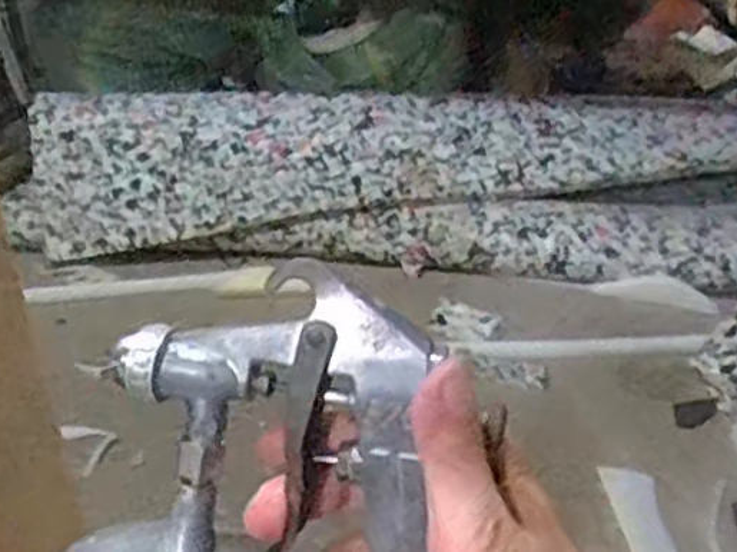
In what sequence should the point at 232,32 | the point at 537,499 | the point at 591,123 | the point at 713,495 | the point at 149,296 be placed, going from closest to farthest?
the point at 537,499
the point at 713,495
the point at 149,296
the point at 591,123
the point at 232,32

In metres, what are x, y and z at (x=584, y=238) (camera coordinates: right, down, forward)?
(0.426, -0.075, 1.729)

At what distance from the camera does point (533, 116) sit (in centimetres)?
186.5

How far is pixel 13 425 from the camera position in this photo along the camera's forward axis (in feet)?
1.566

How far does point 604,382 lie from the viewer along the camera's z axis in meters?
1.399

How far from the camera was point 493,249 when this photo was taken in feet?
5.797

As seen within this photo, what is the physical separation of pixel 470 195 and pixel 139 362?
60.31 inches

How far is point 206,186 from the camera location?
1849 millimetres

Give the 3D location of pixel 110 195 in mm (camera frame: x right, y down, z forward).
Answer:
(-528, -166, 1840)

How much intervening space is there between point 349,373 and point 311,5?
189.7cm

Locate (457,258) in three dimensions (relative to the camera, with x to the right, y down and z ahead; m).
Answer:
(0.180, -0.036, 1.788)

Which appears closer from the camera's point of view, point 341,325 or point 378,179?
point 341,325

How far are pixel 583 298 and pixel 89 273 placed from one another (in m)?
0.992

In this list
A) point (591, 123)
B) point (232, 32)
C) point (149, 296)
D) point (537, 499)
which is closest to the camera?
point (537, 499)

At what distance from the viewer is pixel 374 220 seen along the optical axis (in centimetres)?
180.8

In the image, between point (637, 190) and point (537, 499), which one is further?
point (637, 190)

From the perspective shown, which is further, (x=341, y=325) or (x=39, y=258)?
(x=39, y=258)

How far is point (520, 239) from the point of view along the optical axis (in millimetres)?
1756

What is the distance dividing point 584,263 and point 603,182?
0.194 m

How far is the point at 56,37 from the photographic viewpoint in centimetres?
206.4

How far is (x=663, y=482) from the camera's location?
1.260 m

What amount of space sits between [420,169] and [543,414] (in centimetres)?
61.7

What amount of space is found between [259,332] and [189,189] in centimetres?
159.6
